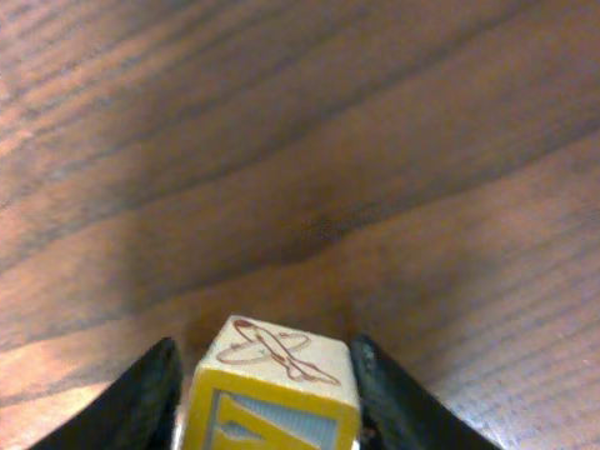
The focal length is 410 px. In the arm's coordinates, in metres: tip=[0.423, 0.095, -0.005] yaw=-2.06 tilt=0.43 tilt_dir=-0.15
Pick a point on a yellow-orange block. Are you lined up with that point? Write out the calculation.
Yellow-orange block: at (274, 398)
Where the gripper would land: (256, 372)
Gap right in the picture ≈ 0.007 m
Gap up in the picture ≈ 0.005 m (measured parallel to the ground, though from here the point appears below the landing spot)
Picture right, in the arm's axes = (cos(yaw), sin(yaw)) = (cos(-2.06), sin(-2.06)) = (-0.470, -0.883)
Picture up, in the arm's axes = (-sin(yaw), cos(yaw)) = (0.883, -0.470)
Move = gap right · picture right + gap up · picture up = 0.007 · (-0.470, -0.883) + 0.005 · (0.883, -0.470) = (0.001, -0.009) m
Target = tip + move = (0.423, 0.095) + (0.001, -0.009) = (0.424, 0.086) m
Length of the move = √(0.001² + (-0.009)²) = 0.009 m
Lined up (within 0.02 m)? 0.009 < 0.02, so yes
